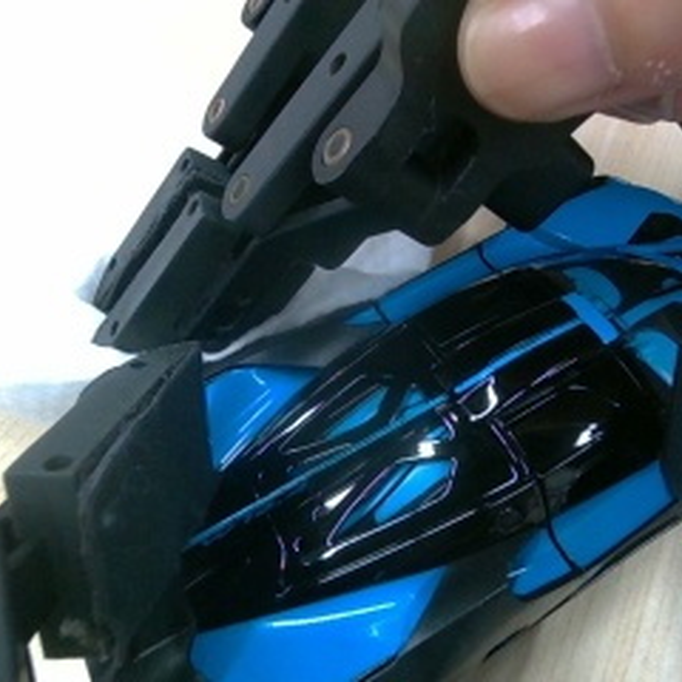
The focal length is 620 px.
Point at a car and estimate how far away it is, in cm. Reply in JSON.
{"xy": [439, 424], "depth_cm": 8.5}
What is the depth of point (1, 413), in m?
0.135
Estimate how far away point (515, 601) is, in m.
0.090
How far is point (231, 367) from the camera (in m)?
0.093
